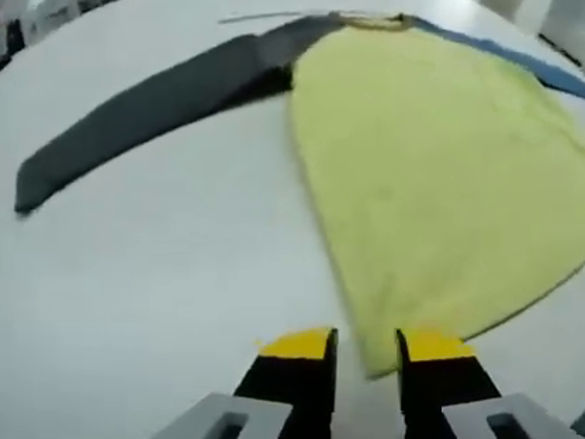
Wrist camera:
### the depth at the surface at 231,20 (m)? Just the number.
0.387

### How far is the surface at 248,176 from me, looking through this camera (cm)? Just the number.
19.6

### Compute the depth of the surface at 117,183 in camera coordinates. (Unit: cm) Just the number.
20.0

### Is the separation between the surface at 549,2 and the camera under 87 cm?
no

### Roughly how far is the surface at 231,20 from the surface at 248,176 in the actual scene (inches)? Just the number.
13.6

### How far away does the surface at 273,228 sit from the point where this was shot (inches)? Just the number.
6.8

